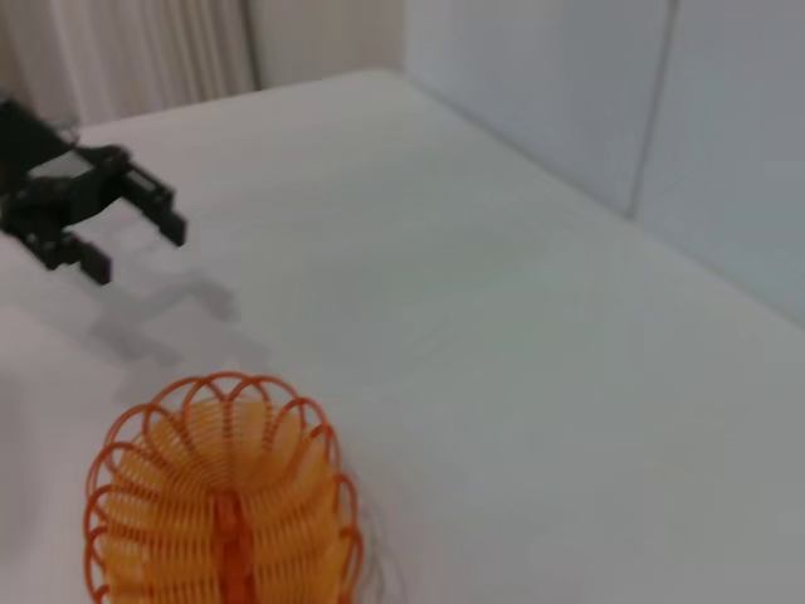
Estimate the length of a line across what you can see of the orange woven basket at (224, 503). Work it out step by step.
Actual size ≈ 14.6 cm
Edge pixels: (87, 488), (354, 488)
Apparent size = 354 - 87 = 267 px
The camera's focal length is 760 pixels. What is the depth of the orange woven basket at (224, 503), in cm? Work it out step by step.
Distance from the camera = focal length · actual size / apparent size = 760 · 14.6 / 267 = 41.6 cm
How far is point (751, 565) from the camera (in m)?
0.38
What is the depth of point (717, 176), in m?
0.57
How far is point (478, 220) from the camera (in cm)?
65.9
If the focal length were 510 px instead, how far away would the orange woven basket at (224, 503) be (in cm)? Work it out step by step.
Distance from the camera = focal length · actual size / apparent size = 510 · 14.6 / 267 = 27.9 cm
